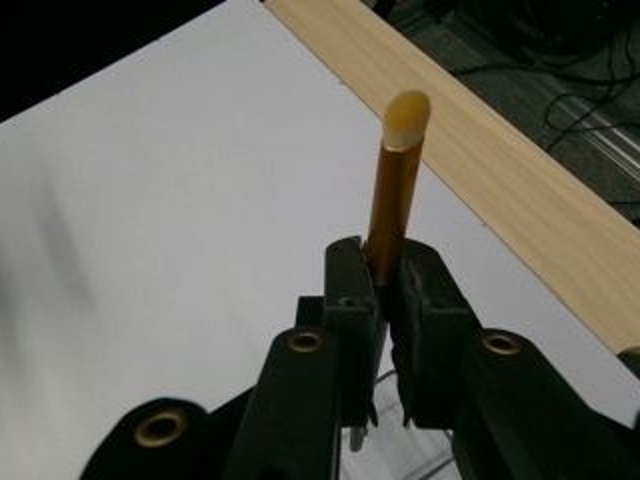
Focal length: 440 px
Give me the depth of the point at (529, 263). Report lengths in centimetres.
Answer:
33.8 cm or so.
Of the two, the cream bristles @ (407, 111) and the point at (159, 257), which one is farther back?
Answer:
It would be the point at (159, 257).
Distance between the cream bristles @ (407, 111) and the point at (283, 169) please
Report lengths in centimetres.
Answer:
~32.6 cm
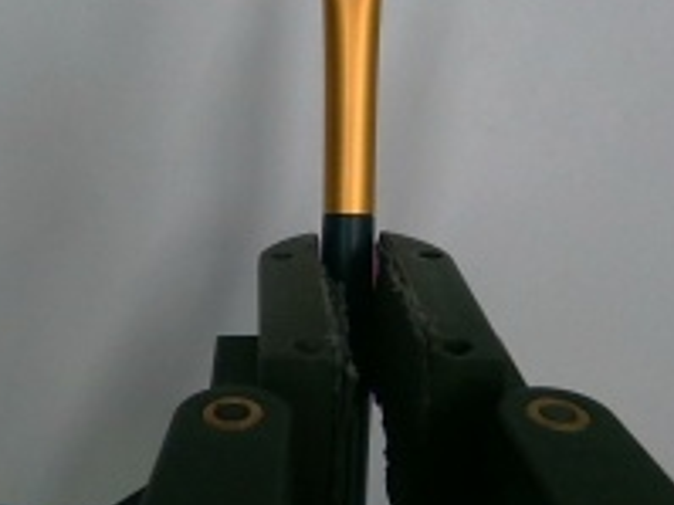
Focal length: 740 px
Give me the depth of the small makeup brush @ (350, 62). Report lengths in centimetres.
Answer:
9.4 cm or so.
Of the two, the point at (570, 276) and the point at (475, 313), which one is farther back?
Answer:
It would be the point at (570, 276).
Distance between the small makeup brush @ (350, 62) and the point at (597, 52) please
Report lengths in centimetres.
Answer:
~7.6 cm
